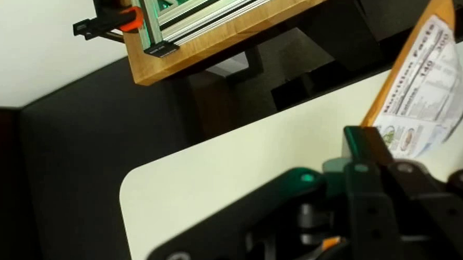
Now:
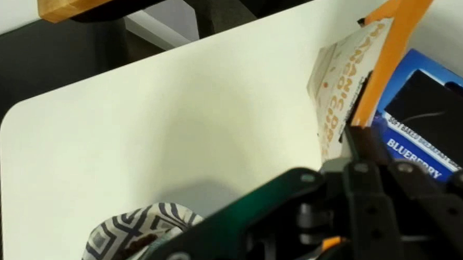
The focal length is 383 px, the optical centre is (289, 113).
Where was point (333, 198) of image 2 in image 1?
on the gripper
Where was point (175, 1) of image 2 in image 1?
hidden
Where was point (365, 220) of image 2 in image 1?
on the gripper
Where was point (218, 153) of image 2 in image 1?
hidden
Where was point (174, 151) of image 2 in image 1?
hidden
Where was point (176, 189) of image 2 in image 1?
hidden
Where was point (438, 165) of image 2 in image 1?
out of view
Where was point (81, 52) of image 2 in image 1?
[152, 95]
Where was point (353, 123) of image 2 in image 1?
moved
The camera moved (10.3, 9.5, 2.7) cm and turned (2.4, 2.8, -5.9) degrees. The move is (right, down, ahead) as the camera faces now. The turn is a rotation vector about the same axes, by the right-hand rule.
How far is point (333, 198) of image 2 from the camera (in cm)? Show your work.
Match in image 1: it moves with the camera, so can't triangulate
Depth by eye ≈ 12.1 cm
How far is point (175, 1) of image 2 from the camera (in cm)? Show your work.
Match in image 1: hidden, so can't triangulate
Depth by eye ≈ 116.8 cm
